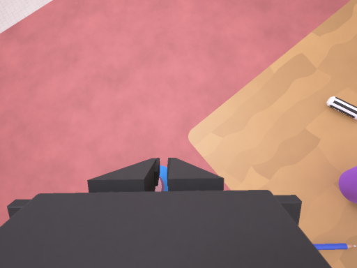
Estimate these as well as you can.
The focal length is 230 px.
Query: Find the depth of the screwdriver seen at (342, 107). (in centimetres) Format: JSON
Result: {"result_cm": 34.2}
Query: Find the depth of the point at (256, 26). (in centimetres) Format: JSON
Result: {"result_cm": 41.3}
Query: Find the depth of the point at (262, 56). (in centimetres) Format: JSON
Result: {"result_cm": 39.7}
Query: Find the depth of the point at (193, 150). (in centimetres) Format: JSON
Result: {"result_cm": 36.7}
